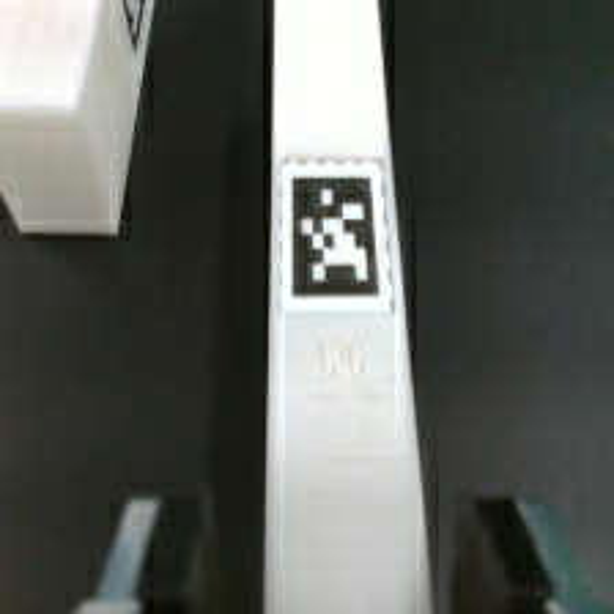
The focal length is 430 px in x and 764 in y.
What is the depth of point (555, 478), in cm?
11.7
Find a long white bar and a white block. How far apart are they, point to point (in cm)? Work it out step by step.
Long white bar: pixel (335, 412), depth ≈ 8.8 cm
White block: pixel (69, 124), depth ≈ 11.3 cm
Difference across the image ≈ 7.8 cm
Depth difference = 11.3 - 8.8 = 2.5 cm
Straight-line distance = √(difference across the image² + depth difference²) = √(7.8² + 2.5²) = 8.2 cm
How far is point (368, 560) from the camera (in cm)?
8.0
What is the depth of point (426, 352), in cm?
12.7
